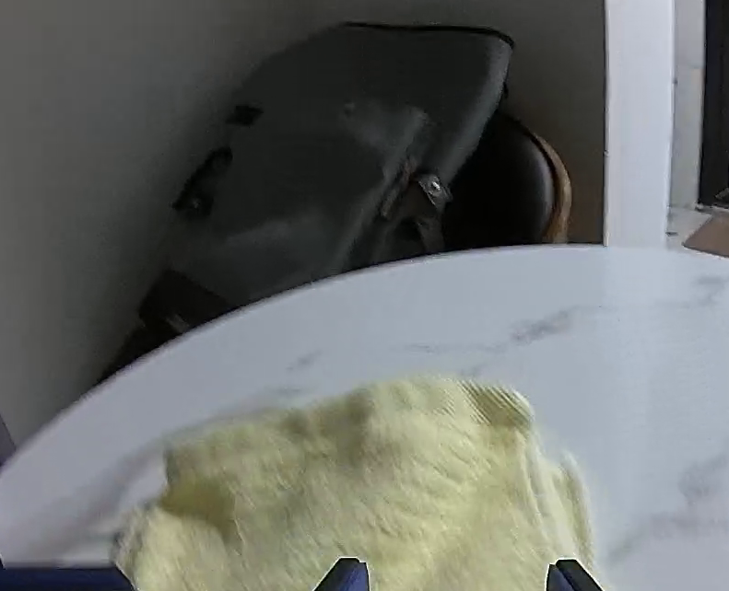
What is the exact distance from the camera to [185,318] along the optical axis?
81.4cm

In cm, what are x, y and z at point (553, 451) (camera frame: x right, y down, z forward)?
(7.3, 6.0, 25.4)

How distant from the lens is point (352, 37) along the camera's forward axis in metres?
0.81

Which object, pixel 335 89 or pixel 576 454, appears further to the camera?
pixel 335 89

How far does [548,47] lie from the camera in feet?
2.49

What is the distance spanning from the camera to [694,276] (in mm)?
376

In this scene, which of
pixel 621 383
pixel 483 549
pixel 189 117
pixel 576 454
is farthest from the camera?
pixel 189 117

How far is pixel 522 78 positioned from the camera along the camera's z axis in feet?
2.62

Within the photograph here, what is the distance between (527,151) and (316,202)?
23.9 cm

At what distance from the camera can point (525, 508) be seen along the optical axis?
0.20m

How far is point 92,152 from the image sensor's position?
0.80m

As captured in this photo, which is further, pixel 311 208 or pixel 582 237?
pixel 582 237

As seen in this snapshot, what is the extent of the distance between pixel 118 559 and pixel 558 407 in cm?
19.0

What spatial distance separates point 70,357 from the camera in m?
0.83

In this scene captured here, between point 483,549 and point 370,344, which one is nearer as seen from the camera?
point 483,549

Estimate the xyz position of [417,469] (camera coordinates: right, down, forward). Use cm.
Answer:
(1.6, 5.3, 20.4)

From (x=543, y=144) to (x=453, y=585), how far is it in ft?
2.12

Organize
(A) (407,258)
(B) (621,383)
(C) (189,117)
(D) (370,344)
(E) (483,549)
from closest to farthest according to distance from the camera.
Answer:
(E) (483,549)
(B) (621,383)
(D) (370,344)
(A) (407,258)
(C) (189,117)

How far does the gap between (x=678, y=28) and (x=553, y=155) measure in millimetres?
1814

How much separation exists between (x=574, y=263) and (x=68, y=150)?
63.2cm

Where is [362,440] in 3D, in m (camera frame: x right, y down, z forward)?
(-0.001, 0.047, 0.219)

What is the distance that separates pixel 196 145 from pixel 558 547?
821mm

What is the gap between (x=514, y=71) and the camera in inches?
31.55
